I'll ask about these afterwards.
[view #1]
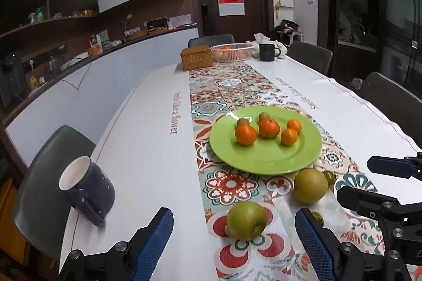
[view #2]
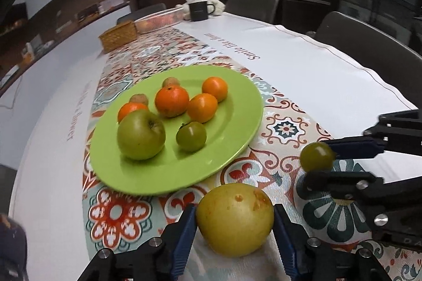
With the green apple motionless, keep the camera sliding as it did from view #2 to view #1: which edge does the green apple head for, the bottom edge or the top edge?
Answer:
The bottom edge
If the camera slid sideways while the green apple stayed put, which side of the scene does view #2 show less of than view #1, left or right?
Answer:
Left
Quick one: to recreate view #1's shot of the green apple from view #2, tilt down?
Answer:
No
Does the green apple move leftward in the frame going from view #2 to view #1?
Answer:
No
